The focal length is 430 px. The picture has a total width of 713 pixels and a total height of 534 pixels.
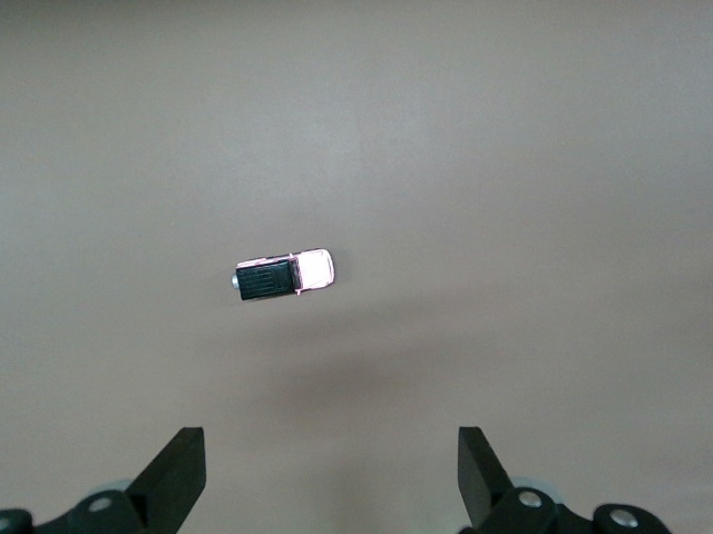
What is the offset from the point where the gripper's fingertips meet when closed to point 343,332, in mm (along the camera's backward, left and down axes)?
(-448, 13, 23)

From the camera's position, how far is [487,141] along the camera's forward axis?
58.3 cm

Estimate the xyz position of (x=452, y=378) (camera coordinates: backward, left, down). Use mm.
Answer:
(-625, -135, 155)

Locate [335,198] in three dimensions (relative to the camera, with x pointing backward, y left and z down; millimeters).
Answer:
(-588, 33, -100)

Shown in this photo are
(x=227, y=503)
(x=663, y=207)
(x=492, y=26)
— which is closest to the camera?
(x=492, y=26)

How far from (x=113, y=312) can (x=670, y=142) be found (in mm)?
807

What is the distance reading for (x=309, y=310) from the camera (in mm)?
607

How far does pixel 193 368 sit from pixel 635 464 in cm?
67.6

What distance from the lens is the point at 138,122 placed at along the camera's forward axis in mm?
567

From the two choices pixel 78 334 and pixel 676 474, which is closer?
pixel 78 334

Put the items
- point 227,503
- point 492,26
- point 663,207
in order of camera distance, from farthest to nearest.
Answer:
point 227,503, point 663,207, point 492,26

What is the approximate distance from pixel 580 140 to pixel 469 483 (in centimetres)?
57.7

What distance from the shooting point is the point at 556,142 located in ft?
1.921

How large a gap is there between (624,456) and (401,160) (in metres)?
0.556

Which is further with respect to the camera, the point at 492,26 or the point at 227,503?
the point at 227,503

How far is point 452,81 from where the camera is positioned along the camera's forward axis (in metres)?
0.572

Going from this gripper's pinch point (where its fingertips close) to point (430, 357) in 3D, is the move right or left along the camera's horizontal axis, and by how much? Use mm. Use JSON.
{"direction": "right", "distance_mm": 112}

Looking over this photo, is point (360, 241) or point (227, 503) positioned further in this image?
point (227, 503)

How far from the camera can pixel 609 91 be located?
57.9 centimetres

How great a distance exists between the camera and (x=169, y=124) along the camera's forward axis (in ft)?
1.865

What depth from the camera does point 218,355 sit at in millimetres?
612

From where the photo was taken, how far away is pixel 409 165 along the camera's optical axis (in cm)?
58.4

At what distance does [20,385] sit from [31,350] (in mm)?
54

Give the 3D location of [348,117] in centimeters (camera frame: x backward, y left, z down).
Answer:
(-57.4, 1.6, -20.6)

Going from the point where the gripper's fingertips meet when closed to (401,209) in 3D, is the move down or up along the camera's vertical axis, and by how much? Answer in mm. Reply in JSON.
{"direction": "up", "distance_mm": 147}

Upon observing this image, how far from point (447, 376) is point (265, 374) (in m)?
0.261

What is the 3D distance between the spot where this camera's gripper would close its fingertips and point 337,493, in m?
0.551
